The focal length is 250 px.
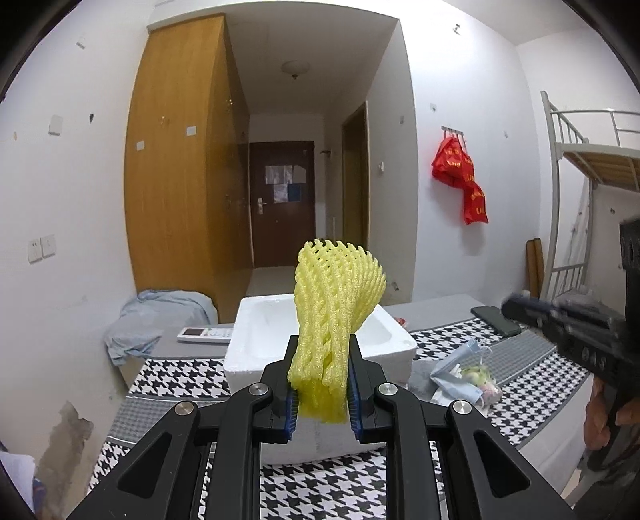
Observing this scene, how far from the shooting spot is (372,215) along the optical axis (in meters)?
2.108

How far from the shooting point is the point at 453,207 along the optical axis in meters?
1.440

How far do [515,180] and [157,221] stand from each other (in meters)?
2.693

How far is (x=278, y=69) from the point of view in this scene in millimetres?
1903

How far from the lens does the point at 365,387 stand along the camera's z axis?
0.261 ft

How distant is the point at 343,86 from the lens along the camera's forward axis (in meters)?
2.349

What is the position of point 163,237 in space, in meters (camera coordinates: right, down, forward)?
(-0.953, -0.245, 1.255)

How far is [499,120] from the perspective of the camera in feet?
4.292

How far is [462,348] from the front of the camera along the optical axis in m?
0.313

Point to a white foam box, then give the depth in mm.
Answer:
(384, 340), 239 mm

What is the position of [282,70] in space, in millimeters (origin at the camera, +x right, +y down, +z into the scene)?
(-421, -2219, 1909)

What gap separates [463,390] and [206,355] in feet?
1.571

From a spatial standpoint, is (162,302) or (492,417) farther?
(162,302)

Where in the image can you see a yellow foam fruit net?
(336, 304)

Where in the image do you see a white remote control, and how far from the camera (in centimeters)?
(206,334), 50.8 centimeters

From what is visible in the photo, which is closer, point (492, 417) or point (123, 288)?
point (492, 417)

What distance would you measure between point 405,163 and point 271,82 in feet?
6.823

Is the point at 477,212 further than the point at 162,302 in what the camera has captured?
Yes

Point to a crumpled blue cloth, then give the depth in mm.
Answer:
(156,320), 1050 mm

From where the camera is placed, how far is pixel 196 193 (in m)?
1.224

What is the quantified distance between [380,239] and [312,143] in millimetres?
2481
